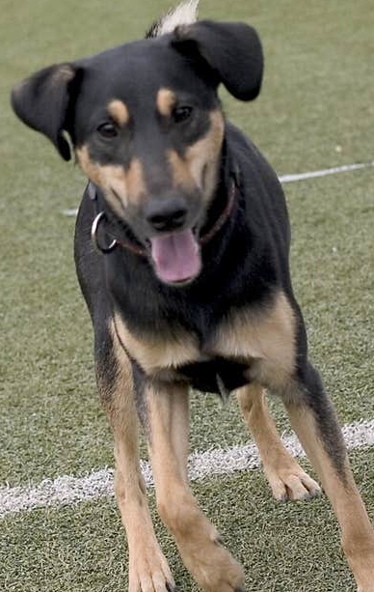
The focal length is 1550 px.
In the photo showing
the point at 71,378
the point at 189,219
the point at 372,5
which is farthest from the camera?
the point at 372,5

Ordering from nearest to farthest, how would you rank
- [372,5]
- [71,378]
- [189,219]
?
[189,219], [71,378], [372,5]

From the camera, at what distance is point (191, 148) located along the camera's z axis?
3.03m

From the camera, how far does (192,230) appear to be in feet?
9.67

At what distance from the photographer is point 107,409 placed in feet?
11.2

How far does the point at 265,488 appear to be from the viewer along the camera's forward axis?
11.5 feet

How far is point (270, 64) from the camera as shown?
739 centimetres

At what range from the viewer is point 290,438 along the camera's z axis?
3801 millimetres

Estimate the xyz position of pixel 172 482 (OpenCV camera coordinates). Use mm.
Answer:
(-29, 363, 3051)

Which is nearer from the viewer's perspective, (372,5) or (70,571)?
(70,571)

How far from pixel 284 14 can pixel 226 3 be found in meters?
0.67

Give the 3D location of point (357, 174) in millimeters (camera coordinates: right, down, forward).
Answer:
(609, -434, 5517)

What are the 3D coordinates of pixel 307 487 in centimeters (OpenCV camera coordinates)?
(27, 42, 347)

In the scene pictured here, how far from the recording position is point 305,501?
136 inches

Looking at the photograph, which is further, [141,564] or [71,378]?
[71,378]

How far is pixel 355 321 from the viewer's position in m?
4.27

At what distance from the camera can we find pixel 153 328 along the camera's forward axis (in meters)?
3.01

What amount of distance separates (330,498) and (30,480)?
84cm

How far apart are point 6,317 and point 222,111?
5.44ft

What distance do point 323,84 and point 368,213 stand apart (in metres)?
1.88

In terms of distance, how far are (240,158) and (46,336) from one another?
1.39 metres

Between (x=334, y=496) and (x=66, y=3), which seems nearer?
(x=334, y=496)

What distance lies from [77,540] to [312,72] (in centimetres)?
409
